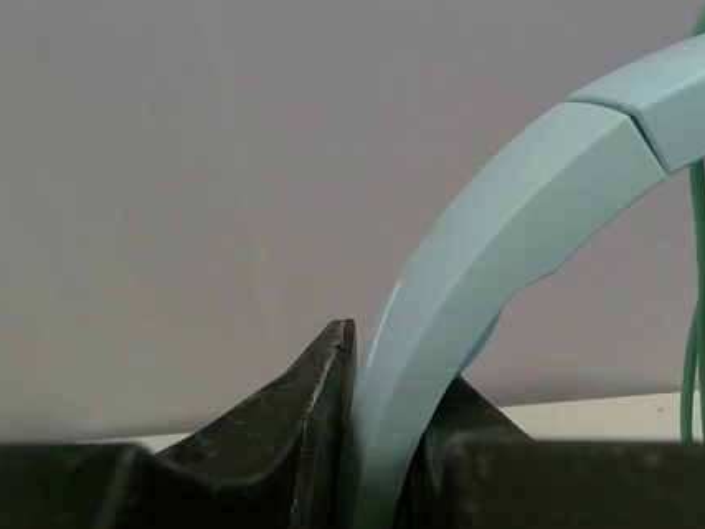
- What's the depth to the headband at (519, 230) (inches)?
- 3.1 inches
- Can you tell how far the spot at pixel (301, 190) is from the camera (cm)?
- 54.1 centimeters
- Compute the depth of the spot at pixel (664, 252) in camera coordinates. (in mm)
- 597 millimeters
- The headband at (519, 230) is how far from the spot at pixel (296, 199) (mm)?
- 475 millimeters
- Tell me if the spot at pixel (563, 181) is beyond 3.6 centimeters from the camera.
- yep
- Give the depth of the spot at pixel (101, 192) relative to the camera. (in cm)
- 53.4 centimeters
